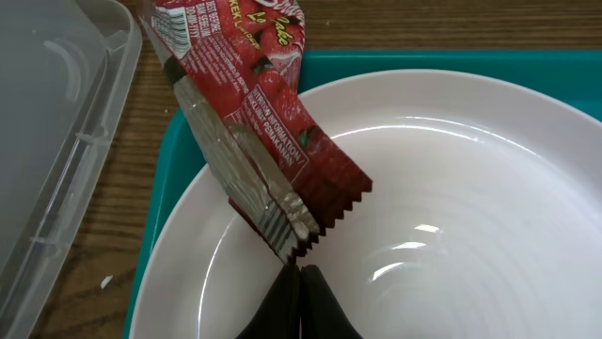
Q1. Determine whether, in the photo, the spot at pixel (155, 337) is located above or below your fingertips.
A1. below

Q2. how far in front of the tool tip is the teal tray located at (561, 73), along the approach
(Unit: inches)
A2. approx. 2 inches

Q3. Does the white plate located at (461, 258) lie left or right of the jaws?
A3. right

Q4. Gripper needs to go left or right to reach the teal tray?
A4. right

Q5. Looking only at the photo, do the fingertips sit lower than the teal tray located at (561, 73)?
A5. yes

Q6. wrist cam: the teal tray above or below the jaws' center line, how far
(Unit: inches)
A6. up by 2 inches

